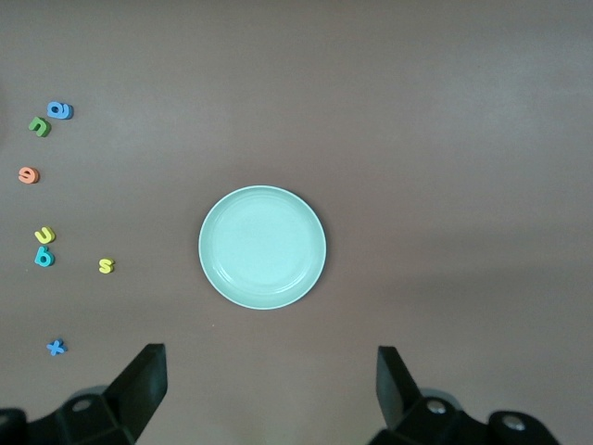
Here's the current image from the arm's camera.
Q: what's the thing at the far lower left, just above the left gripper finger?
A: It's a small blue piece shaped like an x or plus sign.
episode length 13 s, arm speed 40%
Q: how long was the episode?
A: 13 s
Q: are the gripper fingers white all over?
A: No, they're black.
Q: Tell me the distance between the point at (x=427, y=28) and the point at (x=542, y=243). Measure in millimetres. Tell me briefly.
A: Estimated: 380 mm.
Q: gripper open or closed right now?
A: The gripper is open, with its two fingers wide apart.
